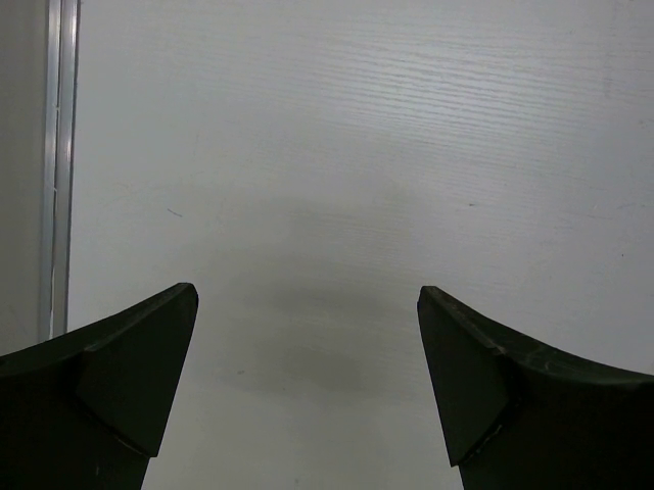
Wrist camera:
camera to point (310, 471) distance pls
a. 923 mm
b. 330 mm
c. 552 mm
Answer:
b. 330 mm
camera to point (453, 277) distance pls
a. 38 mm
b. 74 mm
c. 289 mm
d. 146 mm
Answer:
c. 289 mm
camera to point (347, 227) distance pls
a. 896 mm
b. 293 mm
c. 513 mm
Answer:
b. 293 mm
